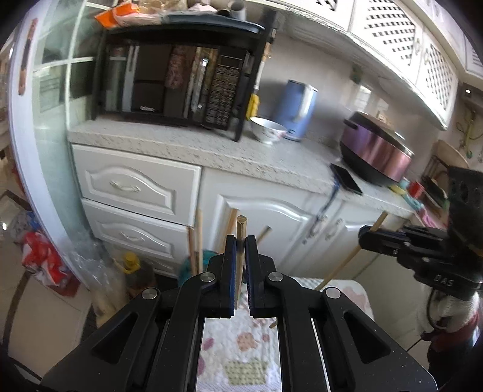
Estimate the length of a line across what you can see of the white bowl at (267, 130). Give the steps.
Real size: about 10.7 cm
Edges: (250, 125), (282, 138)
Apparent size = sqrt((282 - 250)^2 + (138 - 125)^2) = 35 px
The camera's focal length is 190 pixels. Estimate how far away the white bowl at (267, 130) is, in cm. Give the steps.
Distance from the camera = focal length * real size / apparent size = 190 * 10.7 / 35 = 58.1 cm
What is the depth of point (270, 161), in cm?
47.3
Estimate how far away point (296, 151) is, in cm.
62.4
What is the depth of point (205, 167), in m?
0.48
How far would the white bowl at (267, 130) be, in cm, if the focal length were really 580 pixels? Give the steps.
Distance from the camera = focal length * real size / apparent size = 580 * 10.7 / 35 = 177.3 cm
